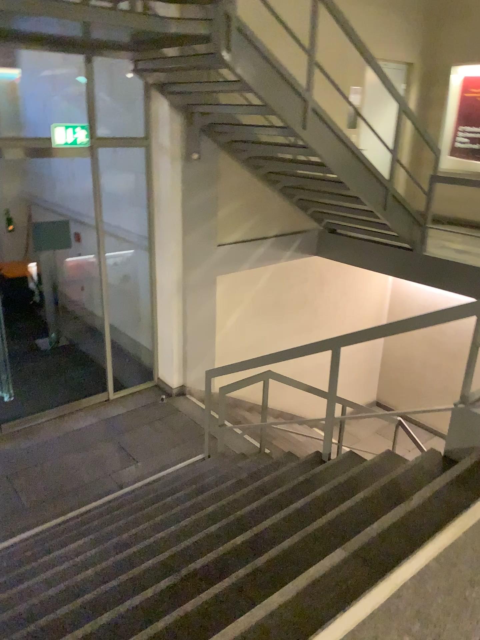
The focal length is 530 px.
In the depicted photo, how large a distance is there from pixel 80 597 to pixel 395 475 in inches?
67.6

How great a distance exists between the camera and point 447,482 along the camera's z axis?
8.43ft

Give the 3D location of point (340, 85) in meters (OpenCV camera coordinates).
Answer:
(0.91, -2.05, 4.78)

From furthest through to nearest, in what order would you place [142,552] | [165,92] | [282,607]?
[165,92], [142,552], [282,607]

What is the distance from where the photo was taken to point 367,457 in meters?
3.44

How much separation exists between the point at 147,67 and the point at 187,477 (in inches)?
134

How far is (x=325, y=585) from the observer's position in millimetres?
1930

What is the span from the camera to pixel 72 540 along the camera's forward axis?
11.5ft

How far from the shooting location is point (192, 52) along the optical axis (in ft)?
12.5

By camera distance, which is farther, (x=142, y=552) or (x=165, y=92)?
(x=165, y=92)

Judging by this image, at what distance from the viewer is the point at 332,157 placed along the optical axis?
16.4 ft

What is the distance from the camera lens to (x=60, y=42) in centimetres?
345

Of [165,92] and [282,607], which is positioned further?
[165,92]

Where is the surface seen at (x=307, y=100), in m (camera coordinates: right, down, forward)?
(0.57, -1.79, 4.45)

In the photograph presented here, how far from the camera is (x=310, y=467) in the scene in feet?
11.8

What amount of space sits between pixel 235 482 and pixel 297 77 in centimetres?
321

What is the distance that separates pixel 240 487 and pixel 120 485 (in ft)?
5.41

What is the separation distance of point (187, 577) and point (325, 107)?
3.92 m

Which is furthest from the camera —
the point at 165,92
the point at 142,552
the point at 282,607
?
the point at 165,92

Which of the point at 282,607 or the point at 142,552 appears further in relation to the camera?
the point at 142,552

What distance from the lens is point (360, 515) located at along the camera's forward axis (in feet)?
8.19

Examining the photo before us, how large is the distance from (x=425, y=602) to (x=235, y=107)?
12.5 ft

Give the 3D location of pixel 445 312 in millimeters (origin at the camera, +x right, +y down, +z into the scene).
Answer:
(1146, -3, 2953)
